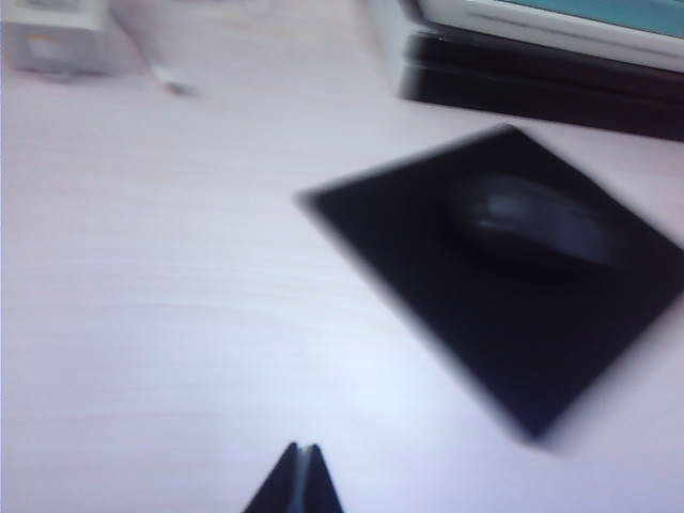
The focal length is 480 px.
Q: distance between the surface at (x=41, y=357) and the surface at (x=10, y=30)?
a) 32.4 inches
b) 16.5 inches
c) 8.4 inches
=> c
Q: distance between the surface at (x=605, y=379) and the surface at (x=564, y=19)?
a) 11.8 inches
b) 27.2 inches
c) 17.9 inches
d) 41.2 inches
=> a
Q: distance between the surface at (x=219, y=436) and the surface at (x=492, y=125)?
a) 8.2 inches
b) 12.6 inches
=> b
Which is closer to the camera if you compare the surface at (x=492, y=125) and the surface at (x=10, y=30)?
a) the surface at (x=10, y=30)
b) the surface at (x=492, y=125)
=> a
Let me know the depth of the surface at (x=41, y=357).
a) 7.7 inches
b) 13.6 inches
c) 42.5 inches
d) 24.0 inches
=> a
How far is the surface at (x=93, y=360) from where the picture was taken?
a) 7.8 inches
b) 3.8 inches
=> a
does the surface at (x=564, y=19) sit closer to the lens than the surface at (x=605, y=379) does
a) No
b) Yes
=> a
